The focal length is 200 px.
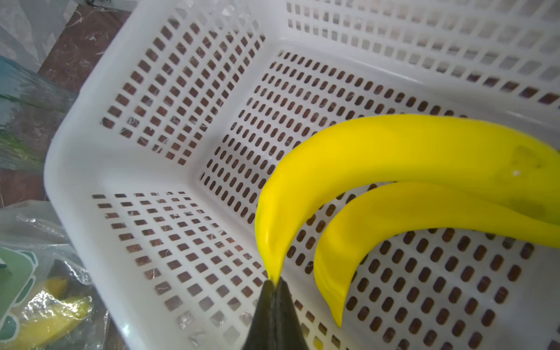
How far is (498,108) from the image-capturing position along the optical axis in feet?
0.487

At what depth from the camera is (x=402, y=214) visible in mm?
139

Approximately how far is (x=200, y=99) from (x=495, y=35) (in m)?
0.223

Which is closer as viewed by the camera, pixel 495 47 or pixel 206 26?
pixel 495 47

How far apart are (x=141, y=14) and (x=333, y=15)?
0.511ft

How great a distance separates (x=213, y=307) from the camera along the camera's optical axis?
0.371ft

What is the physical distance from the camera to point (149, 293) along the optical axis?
103 millimetres

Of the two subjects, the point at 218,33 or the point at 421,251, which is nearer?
the point at 421,251

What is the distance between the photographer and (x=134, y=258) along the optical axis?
11.5 centimetres

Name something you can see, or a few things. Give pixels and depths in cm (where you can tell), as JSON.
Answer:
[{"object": "white basket", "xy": [85, 169], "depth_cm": 14.6}, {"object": "banana", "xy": [393, 145]}]

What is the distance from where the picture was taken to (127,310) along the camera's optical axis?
94 millimetres

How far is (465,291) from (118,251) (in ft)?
0.730

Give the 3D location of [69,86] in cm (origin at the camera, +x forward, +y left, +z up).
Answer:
(37.1, 38.5, 15.8)

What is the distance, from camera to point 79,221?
0.120 meters

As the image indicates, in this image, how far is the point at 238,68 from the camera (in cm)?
21.5

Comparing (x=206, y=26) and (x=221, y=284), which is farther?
(x=206, y=26)

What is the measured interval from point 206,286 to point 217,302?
11mm

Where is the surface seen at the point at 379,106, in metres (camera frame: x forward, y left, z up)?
(0.179, -0.096, 0.060)
